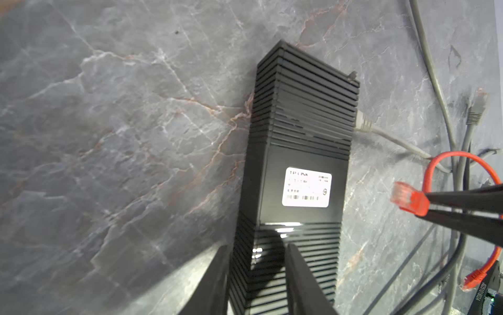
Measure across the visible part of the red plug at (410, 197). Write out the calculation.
Real size ≈ 1.4 cm
Opposite edges: (405, 210), (414, 188)
Size in the image = √((414 - 405)² + (210 - 188)²) = 24 px
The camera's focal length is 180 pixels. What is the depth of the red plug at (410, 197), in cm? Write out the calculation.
Distance = focal length · real size / size in the image = 180 · 1.4 / 24 = 10.5 cm
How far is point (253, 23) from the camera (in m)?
0.11
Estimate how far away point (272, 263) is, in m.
0.09
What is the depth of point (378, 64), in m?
0.17
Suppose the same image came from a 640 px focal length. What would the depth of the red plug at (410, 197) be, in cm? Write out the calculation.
Distance = focal length · real size / size in the image = 640 · 1.4 / 24 = 37.3 cm
